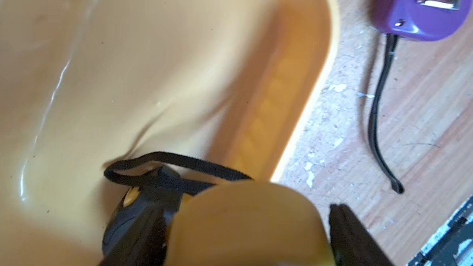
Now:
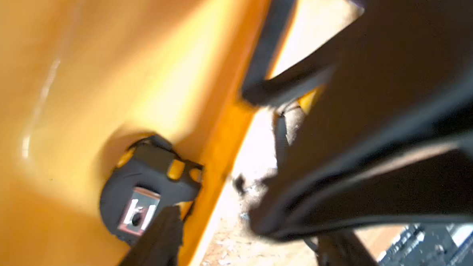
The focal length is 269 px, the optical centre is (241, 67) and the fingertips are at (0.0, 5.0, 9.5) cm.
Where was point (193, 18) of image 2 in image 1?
[205, 42]
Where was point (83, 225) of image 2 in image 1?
[83, 260]
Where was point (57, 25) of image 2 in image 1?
[58, 48]
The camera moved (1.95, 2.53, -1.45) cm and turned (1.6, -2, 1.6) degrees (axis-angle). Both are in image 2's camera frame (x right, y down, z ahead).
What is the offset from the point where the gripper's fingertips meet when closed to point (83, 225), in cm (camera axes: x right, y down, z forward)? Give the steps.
In image 1: (83, 260)
Lens distortion: small
Corrected for the turn = (83, 260) rotated by (-1.6, 2, -1.6) degrees = (98, 272)
Disparity in y = 272 − 225 = 47 px
Pixels from centre = 272 − 67 = 205 px
Depth = (focal length × move down − pixels from centre × move ahead) / disparity = (269 × 2.53 − 205 × (-1.45)) / 47 = (680.57 − (-297.25)) / 47 = 977.82 / 47 = 20.8 cm
Right of the camera ≈ -12.3 cm
Down from the camera ≈ 11.5 cm
From the fingertips = (right, down, depth) − fingertips = (-12.3, 11.5, 20.8) − (0.0, 5.0, 9.5) = (-12.3, 6.5, 11.3) cm
Is that point where the fingertips would close? no
